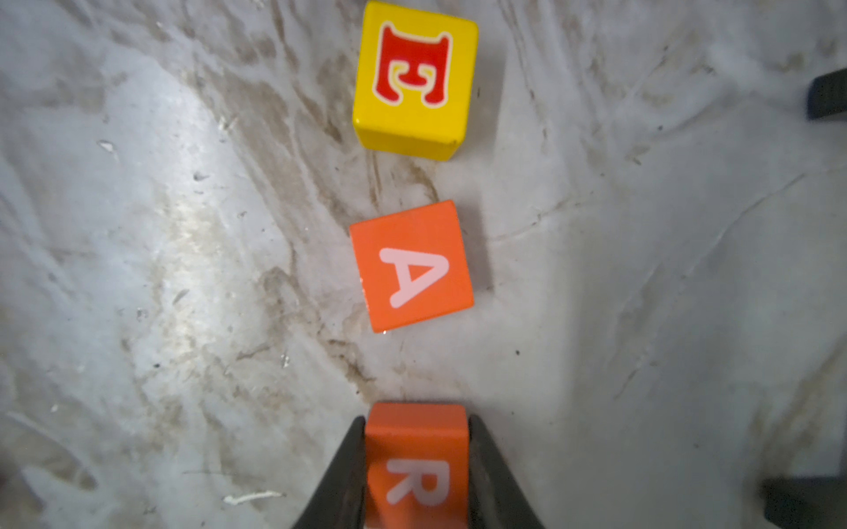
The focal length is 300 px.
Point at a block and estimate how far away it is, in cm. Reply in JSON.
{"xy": [419, 46], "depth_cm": 7.3}
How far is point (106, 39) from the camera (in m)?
0.085
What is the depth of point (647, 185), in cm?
10.1
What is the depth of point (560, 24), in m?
0.095
